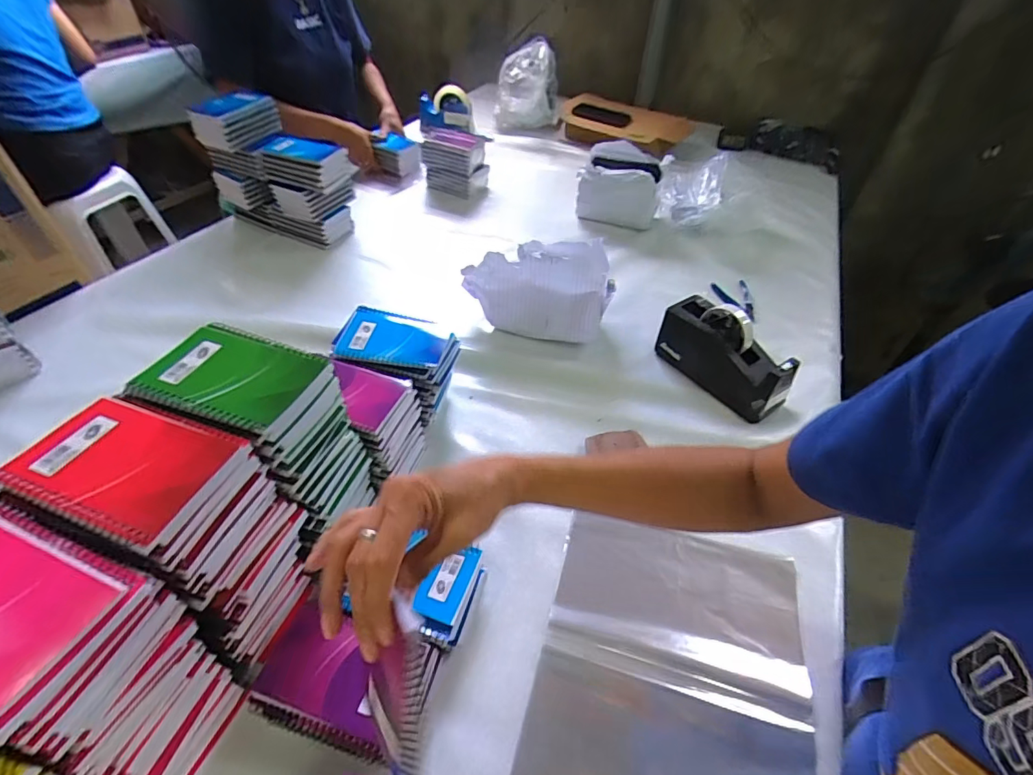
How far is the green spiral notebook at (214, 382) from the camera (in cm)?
39.3
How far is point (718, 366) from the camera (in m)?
0.69
